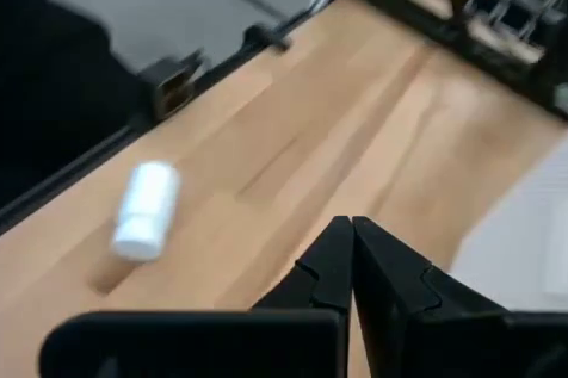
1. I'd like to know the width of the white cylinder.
3.8 centimeters
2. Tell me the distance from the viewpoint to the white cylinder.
29.6 centimeters
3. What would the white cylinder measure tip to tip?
8.0 centimeters
